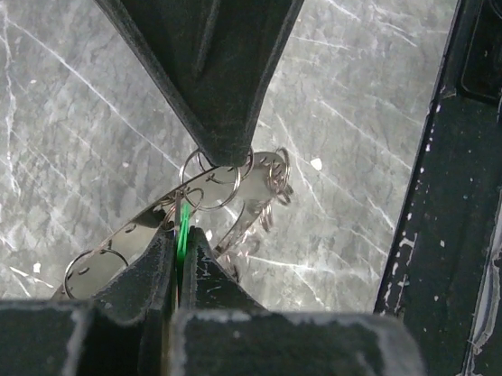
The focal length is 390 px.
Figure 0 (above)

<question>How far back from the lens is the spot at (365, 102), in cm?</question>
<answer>35.0 centimetres</answer>
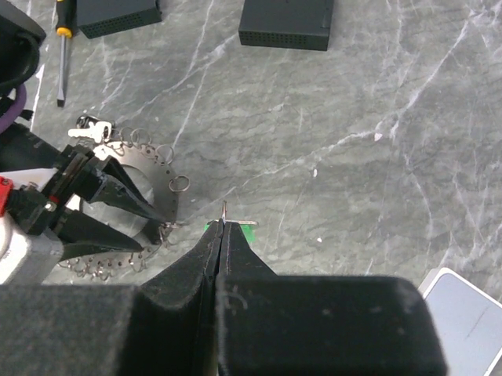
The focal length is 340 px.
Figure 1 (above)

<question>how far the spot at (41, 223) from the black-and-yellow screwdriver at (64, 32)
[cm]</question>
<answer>35.5 centimetres</answer>
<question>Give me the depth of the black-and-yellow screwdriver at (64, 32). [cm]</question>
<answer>42.0 centimetres</answer>
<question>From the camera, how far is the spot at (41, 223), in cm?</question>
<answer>17.0 centimetres</answer>
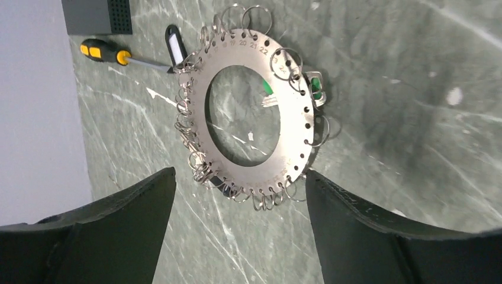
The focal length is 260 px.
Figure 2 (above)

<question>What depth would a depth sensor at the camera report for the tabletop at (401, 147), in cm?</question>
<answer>14.8 centimetres</answer>
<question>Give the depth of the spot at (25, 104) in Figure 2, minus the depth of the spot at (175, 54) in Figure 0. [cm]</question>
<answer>34.9 centimetres</answer>
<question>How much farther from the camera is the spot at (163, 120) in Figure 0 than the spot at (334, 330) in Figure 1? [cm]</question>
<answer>30.9 centimetres</answer>
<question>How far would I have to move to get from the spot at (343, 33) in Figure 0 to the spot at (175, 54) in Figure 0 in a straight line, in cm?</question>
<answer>30.2 centimetres</answer>
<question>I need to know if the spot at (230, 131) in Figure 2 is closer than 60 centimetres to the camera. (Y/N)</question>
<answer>Y</answer>
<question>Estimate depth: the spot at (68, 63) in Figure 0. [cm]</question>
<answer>35.5 centimetres</answer>
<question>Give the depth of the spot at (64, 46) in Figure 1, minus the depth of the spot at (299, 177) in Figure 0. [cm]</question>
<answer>9.6 centimetres</answer>
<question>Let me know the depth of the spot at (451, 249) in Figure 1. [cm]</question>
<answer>32.0 centimetres</answer>
